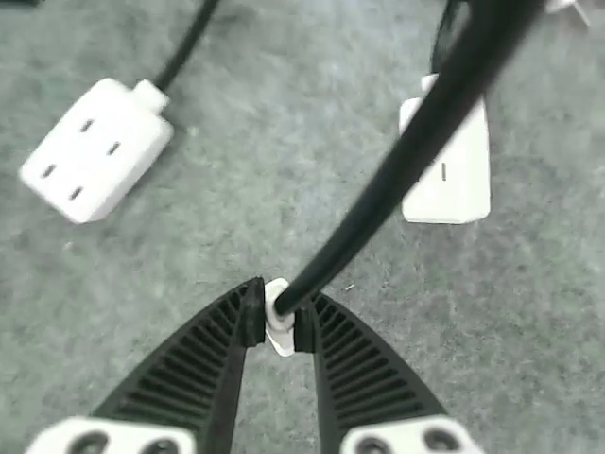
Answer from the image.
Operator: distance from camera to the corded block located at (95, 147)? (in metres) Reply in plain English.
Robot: The corded block located at (95, 147) sits 0.16 metres from the camera.
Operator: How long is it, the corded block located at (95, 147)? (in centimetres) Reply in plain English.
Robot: Measured end to end, the corded block located at (95, 147) is approximately 6 centimetres.
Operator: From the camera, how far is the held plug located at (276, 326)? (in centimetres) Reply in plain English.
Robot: Looking through the camera, the held plug located at (276, 326) is about 13 centimetres away.
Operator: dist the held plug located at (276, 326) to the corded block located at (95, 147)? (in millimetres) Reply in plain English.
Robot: A straight line from the held plug located at (276, 326) to the corded block located at (95, 147) would be 97 millimetres long.
